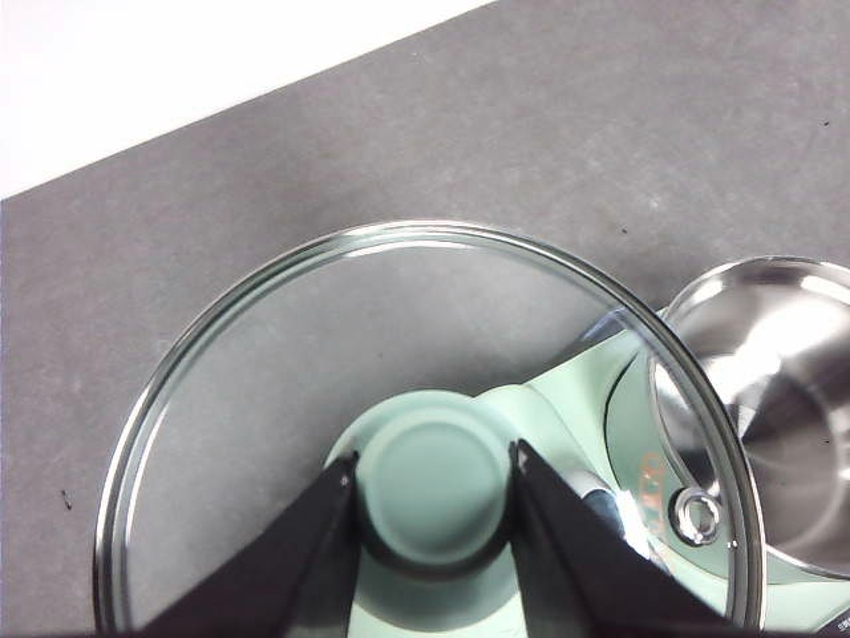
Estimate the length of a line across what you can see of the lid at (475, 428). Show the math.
Physical size ≈ 14.8 cm
Edge pixels: (125, 428), (729, 428)
Size in the image = 729 − 125 = 604 px
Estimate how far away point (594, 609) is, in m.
0.071
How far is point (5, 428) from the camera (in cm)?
43.2
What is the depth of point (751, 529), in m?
0.142
